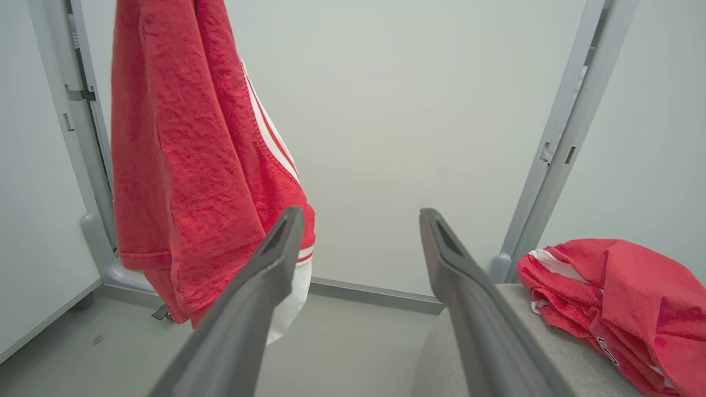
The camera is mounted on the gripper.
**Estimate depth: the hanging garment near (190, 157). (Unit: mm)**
~121 mm.

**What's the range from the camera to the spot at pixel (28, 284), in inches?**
~20.3 in.

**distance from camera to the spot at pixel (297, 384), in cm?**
~59.5 cm.

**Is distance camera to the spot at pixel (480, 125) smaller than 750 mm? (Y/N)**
Y.

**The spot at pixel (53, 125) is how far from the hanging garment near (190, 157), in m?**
~0.650 m.

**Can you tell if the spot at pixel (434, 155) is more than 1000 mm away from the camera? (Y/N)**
N.

